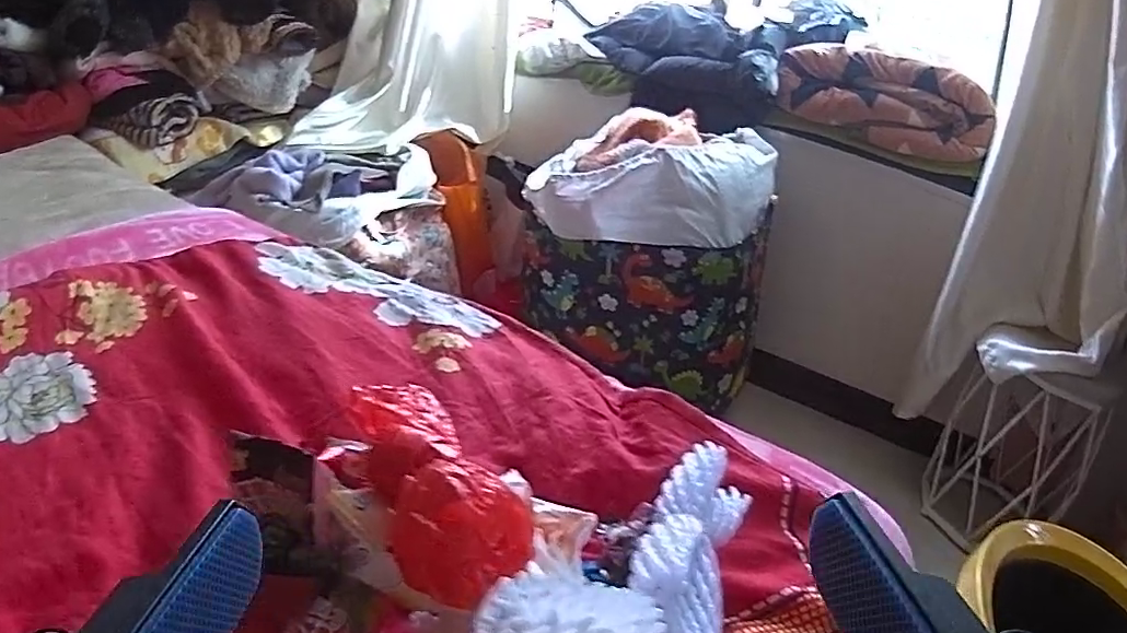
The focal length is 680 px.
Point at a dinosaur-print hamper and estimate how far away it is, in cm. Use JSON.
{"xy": [658, 315], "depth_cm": 128.6}
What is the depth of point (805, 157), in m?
1.45
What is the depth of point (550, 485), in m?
0.41
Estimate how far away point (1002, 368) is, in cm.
105.2
